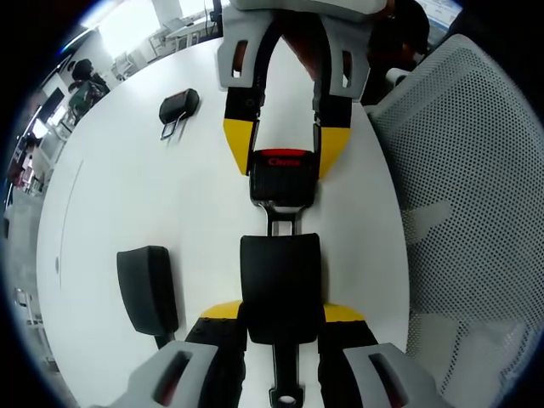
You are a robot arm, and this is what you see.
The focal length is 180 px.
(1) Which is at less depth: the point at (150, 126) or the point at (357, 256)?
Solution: the point at (357, 256)
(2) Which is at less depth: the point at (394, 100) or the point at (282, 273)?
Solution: the point at (282, 273)
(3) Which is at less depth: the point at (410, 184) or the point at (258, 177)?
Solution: the point at (258, 177)
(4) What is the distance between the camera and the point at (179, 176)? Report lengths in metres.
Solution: 0.160 meters
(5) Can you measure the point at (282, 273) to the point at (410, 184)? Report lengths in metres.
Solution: 0.160 meters
